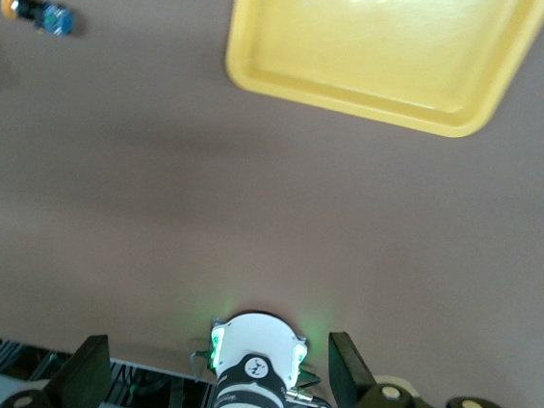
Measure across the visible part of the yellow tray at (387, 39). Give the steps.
True size ≈ 34.5 cm
Edge pixels: (226, 54), (525, 54)
Size in the image = 525 - 226 = 299 px
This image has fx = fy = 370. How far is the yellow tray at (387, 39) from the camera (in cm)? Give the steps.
Distance = focal length * true size / size in the image = 370 * 34.5 / 299 = 42.7 cm
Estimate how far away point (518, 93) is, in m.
0.456
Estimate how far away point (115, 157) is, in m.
0.592
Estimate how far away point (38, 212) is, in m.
0.671
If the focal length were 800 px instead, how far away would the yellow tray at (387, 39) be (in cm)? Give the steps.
Distance = focal length * true size / size in the image = 800 * 34.5 / 299 = 92.3 cm
